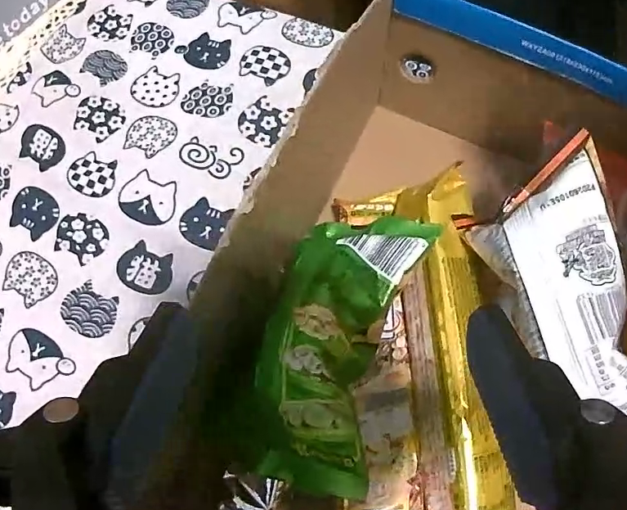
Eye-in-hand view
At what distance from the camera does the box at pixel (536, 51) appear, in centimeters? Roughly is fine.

24

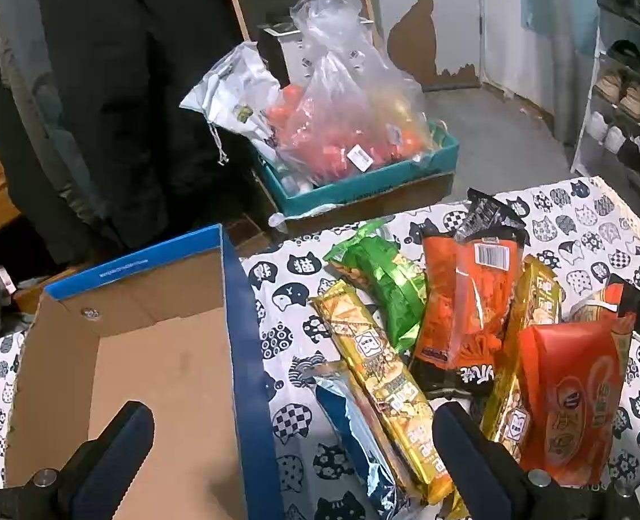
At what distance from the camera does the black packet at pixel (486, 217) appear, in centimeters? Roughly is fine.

38

